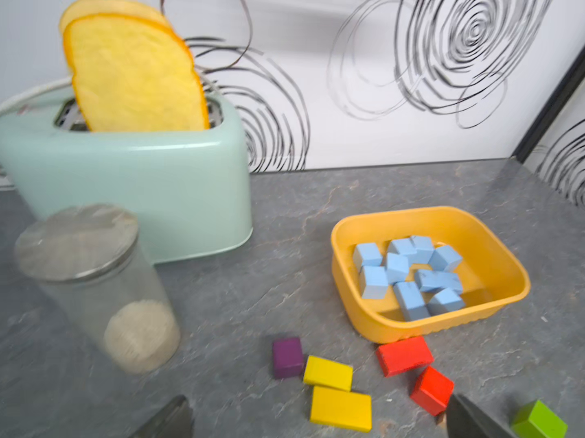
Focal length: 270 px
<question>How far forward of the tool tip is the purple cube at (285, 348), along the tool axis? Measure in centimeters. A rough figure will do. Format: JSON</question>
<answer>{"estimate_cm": 15}</answer>
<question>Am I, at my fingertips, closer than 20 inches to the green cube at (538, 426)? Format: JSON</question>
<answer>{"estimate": true}</answer>
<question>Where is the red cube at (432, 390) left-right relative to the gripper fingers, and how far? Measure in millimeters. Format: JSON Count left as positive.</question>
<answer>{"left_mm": -117}</answer>
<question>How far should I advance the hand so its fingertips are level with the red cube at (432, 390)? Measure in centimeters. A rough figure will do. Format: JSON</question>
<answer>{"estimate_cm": 12}</answer>
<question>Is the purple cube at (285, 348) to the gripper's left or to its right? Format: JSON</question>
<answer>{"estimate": "left"}</answer>
